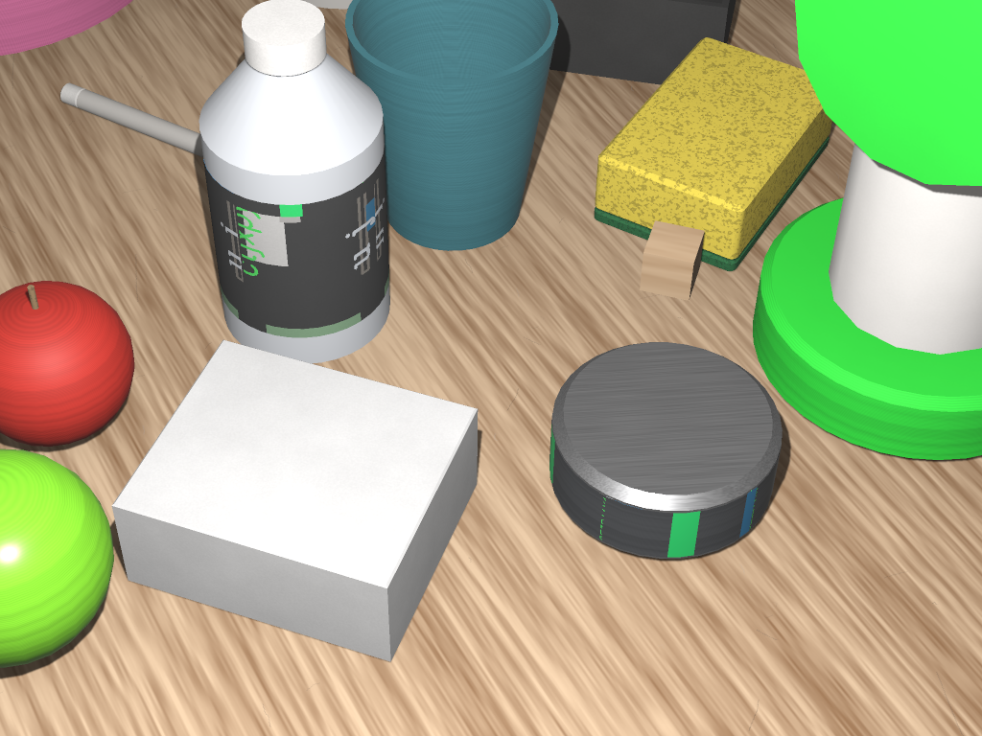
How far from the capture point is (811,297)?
0.69 metres

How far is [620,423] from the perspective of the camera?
63.9cm

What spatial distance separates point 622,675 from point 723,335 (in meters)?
0.18

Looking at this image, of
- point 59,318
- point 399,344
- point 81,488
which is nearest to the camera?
point 81,488

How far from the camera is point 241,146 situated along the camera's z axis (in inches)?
25.19

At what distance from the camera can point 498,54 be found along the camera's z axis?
756 mm

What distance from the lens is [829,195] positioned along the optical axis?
30.99 inches

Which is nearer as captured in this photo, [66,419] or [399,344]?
[66,419]

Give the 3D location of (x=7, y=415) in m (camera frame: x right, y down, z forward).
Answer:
(-0.178, 0.017, 0.641)

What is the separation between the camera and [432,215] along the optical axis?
2.429 feet

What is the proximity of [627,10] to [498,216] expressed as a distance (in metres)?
0.14

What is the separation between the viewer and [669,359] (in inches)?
26.09

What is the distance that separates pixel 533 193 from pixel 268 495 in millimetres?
241

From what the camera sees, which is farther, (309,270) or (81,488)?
(309,270)

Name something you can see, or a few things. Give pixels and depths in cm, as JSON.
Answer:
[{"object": "can", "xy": [664, 449], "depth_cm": 63.0}, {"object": "sponge", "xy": [713, 150], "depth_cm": 75.0}]

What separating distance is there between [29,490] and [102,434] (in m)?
0.11

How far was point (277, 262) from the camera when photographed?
66.9 cm

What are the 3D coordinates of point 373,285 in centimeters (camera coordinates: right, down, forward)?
(-4.7, -3.3, 69.9)
